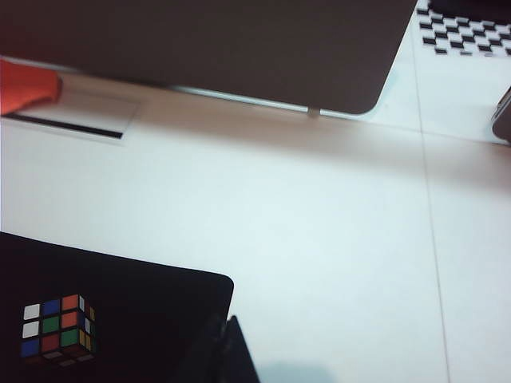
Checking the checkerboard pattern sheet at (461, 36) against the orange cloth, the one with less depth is the orange cloth.
